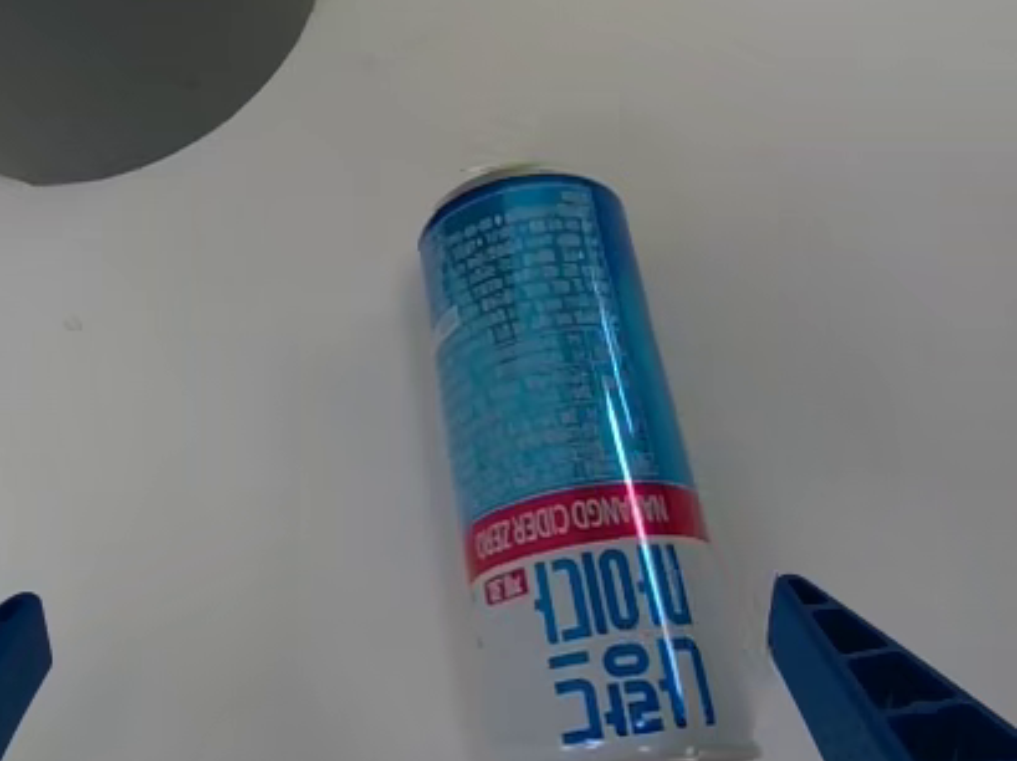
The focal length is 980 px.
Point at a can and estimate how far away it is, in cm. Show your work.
Pixel: (565, 481)
Endpoints: (450, 500), (689, 469)
Span in the image = √((689 − 450)² + (500 − 469)²) = 241 px
Actual span ≈ 5.2 cm
Distance from the camera = focal length × actual span / span in the image = 980 × 5.2 / 241 = 21.1 cm
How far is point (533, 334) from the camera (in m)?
0.212
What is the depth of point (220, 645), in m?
0.246
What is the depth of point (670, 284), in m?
0.262
